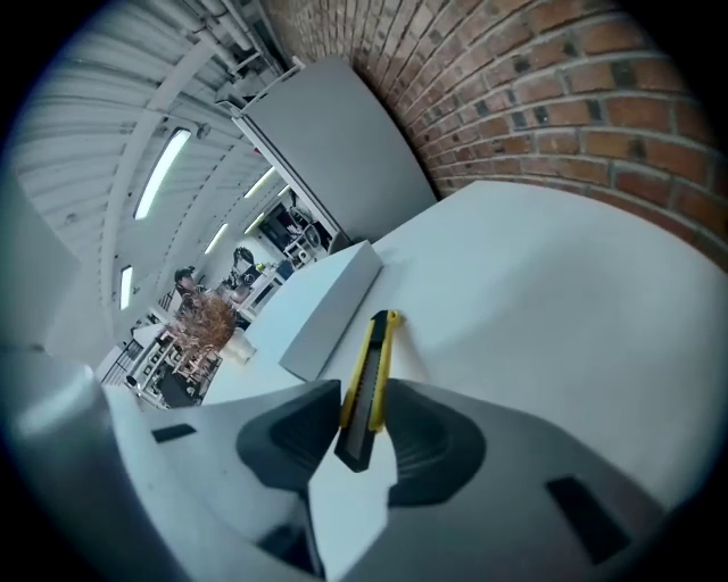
**Need depth of point (383, 185) from the camera.
A: 0.729 m B: 1.419 m**
A

**Is it the case that point (276, 148) lies farther from the camera than point (251, 337)?
A: No B: Yes**
B

**Which one is less deep in the scene, point (415, 285) or point (421, 370)?
A: point (415, 285) B: point (421, 370)**
B

**Depth check: which is nearer the camera, point (397, 355) or point (356, 255)?
A: point (356, 255) B: point (397, 355)**
B

